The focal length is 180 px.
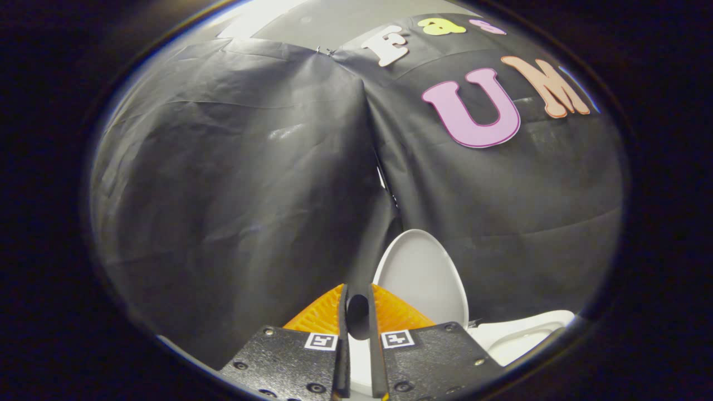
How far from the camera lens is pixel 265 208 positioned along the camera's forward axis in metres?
0.32

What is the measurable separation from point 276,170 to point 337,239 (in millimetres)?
218

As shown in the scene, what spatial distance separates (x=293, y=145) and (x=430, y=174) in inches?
15.02

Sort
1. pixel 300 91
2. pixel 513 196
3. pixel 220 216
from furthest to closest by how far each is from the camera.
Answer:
pixel 300 91 → pixel 513 196 → pixel 220 216

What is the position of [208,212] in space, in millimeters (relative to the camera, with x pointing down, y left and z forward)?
(17, 295, 248)

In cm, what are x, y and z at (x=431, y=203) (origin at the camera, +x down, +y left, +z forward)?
(-0.4, -20.0, 48.5)

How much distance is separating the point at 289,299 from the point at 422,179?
48.5 centimetres

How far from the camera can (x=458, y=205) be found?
447 mm

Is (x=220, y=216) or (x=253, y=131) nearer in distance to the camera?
(x=220, y=216)

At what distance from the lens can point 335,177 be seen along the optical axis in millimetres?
411

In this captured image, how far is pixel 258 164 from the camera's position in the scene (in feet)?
1.11

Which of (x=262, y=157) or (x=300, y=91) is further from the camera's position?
(x=300, y=91)

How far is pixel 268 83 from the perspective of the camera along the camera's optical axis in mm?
404

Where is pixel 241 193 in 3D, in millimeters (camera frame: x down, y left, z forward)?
(-26, 241, 301)

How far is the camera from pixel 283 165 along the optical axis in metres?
0.36

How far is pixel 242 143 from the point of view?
1.072 feet

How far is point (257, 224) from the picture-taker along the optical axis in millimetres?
300

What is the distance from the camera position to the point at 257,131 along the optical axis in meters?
0.35

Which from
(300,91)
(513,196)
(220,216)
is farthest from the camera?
(300,91)

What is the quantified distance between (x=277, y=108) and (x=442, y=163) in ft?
1.68

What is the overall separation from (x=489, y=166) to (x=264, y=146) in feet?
1.89

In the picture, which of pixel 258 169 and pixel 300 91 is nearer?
pixel 258 169

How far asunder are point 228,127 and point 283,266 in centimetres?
40.0
